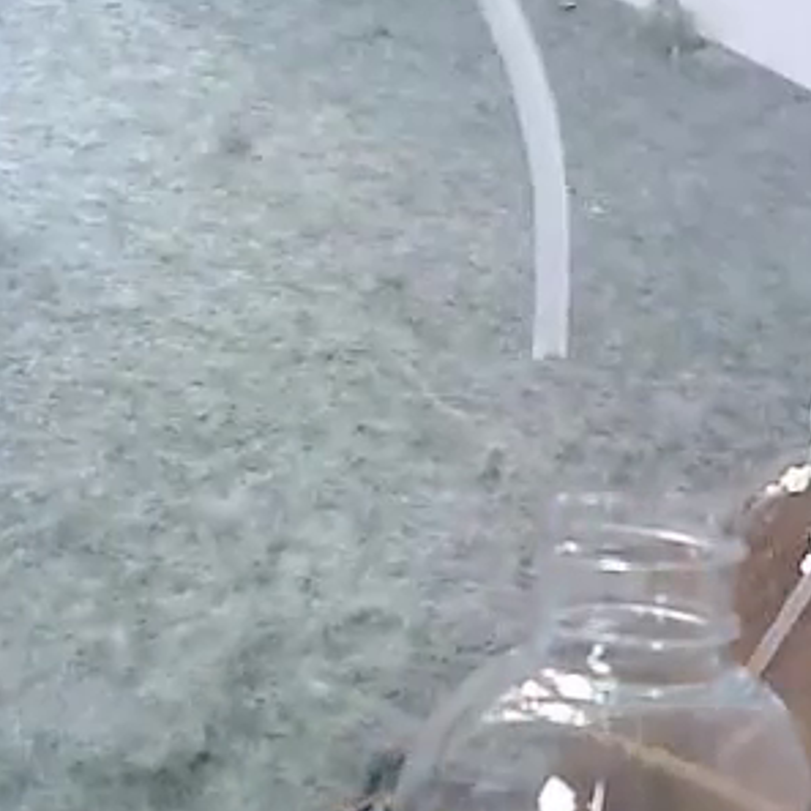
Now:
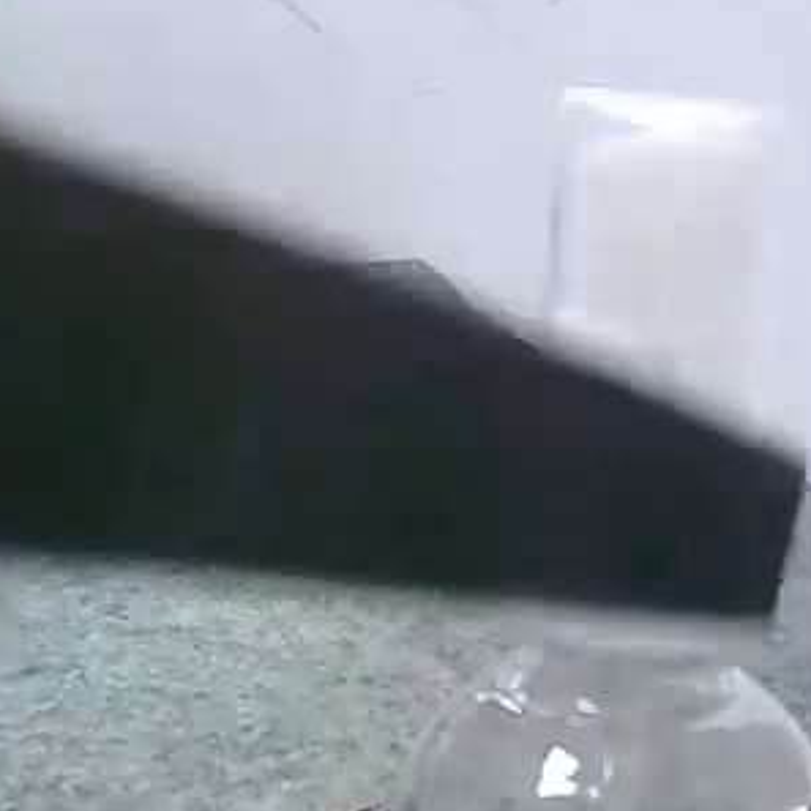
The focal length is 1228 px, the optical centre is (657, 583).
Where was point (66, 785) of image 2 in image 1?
[19, 493]
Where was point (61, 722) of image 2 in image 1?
[4, 424]
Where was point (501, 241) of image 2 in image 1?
out of view
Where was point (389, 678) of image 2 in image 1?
[349, 354]
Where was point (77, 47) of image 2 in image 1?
out of view
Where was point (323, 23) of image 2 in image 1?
out of view
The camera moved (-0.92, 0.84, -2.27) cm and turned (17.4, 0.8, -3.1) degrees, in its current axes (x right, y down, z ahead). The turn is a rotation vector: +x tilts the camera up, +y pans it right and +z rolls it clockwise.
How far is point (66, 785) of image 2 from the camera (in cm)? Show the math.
In image 1: (19, 493)
Lens distortion: small
Without the rotation = (19, 493) rotated by (-17.4, -0.8, 3.1) degrees = (-20, 835)
Shift in x = -20 - 66 = -86 px
Pixels from centre = -20 - 657 = -677 px
Depth = (focal length * move right - pixels from centre * move ahead) / shift = (1228 * (-0.92) - (-677) * (-2.27)) / (-86) = (-1129.76 - 1536.79) / (-86) = -2666.55 / (-86) = 31.0 cm
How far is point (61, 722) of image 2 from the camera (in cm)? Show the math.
In image 1: (4, 424)
Lens distortion: small
Without the rotation = (4, 424) rotated by (-17.4, -0.8, 3.1) degrees = (-21, 764)
Shift in x = -21 - 61 = -82 px
Pixels from centre = -21 - 657 = -678 px
Depth = (focal length * move right - pixels from centre * move ahead) / shift = (1228 * (-0.92) - (-678) * (-2.27)) / (-82) = (-1129.76 - 1539.06) / (-82) = -2668.82 / (-82) = 32.5 cm
